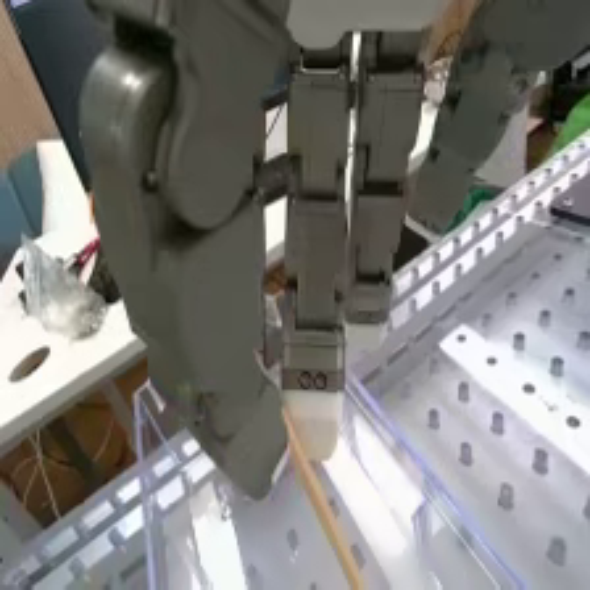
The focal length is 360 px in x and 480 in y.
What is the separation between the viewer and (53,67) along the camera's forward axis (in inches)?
28.37

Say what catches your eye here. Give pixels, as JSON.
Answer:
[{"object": "chopstick", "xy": [320, 507]}]

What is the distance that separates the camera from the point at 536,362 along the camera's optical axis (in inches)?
8.85

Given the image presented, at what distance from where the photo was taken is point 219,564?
0.194 meters

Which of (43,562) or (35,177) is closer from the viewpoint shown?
(43,562)

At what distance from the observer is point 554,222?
0.310 meters

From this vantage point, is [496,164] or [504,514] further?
[496,164]

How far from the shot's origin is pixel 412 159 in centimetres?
65.6

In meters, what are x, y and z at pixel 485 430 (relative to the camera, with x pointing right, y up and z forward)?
(0.109, -0.060, 0.208)

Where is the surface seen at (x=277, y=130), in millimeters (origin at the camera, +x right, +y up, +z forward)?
(-59, 347, 1017)

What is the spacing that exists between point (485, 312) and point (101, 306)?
1.860 feet

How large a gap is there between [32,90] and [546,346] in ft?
8.387

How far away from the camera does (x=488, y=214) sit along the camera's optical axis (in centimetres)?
34.9

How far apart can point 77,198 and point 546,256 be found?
185.5 centimetres

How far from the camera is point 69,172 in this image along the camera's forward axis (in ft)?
5.407

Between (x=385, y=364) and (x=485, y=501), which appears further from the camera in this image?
(x=385, y=364)

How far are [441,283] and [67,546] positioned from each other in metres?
0.308

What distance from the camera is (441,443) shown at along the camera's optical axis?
0.212 m
